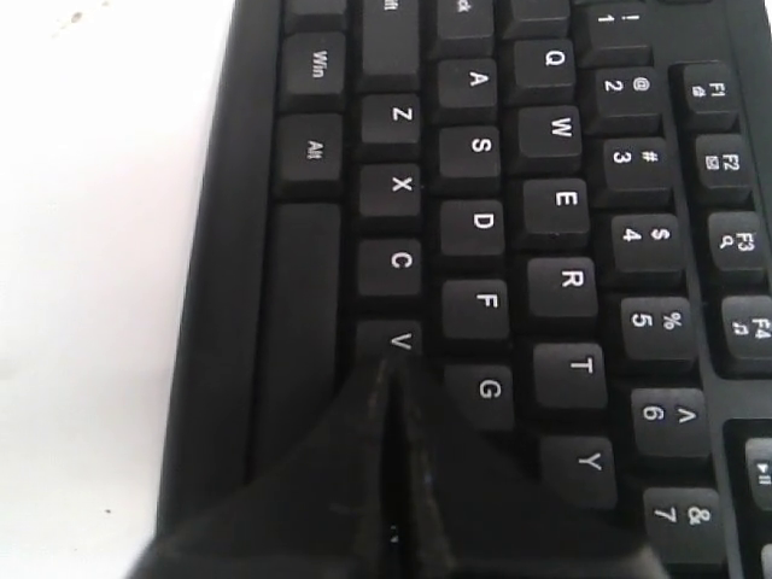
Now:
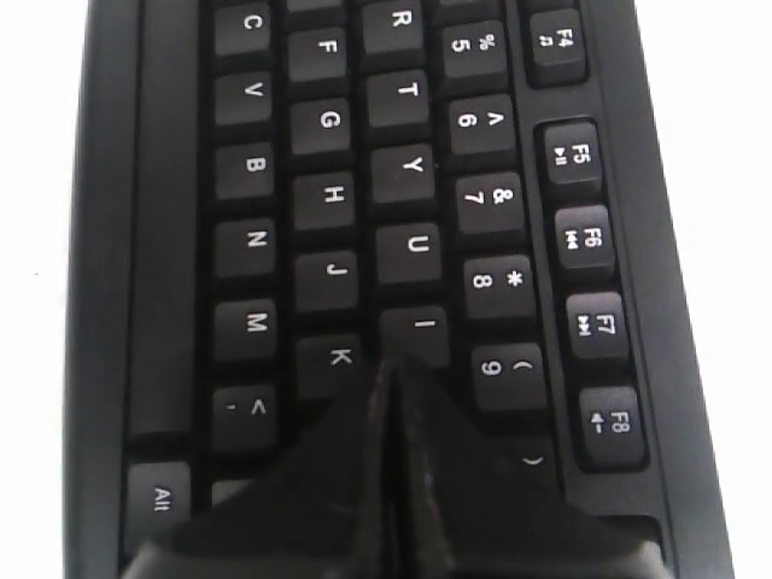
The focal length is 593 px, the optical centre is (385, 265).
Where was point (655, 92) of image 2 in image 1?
out of view
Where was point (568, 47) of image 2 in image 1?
[764, 340]
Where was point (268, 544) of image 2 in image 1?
on the gripper
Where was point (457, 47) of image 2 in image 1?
[637, 322]
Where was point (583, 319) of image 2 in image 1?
out of view
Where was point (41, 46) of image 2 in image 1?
[137, 231]
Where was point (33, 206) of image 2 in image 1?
[111, 425]
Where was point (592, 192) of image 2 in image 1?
out of view
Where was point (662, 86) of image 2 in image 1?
out of view
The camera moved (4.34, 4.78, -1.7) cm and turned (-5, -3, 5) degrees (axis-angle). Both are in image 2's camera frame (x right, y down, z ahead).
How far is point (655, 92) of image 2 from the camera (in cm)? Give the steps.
Same point in image 1: out of view, so can't triangulate
Depth: about 15.2 cm
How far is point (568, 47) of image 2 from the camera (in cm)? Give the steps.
Same point in image 1: (764, 340)
Lens distortion: small
With the camera's turn undone = (764, 340) rotated by (5, 3, -5) degrees = (810, 254)
Disparity in x = 810 - 568 = 242 px
Pixels from centre = 810 - 385 = 425 px
Depth = (focal length * move right - pixels from centre * move ahead) / disparity = (593 * 4.34 - 425 * (-1.7)) / 242 = (2573.62 - (-722.5)) / 242 = 3296.12 / 242 = 13.6 cm
